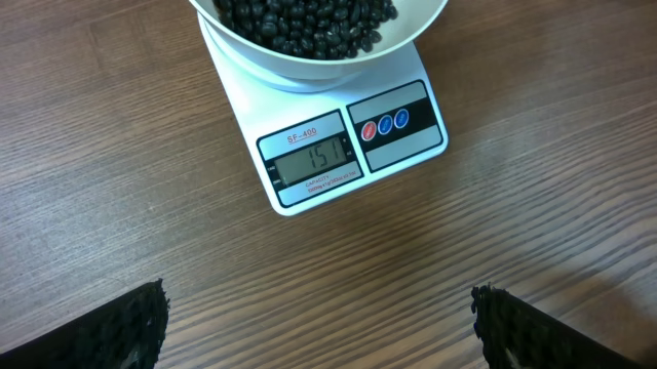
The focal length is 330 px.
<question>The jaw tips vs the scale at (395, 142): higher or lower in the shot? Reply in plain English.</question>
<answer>The jaw tips are lower in the shot.</answer>
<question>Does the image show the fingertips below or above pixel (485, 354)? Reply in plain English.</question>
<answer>The fingertips appear above pixel (485, 354) in the image.</answer>
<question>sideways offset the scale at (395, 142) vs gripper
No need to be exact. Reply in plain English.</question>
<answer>Lining my fingers up with the scale at (395, 142) takes a sideways move of 52 millimeters right.</answer>
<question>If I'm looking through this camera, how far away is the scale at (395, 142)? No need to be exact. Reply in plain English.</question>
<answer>From the look of it, the scale at (395, 142) is 263 millimeters from the camera.</answer>
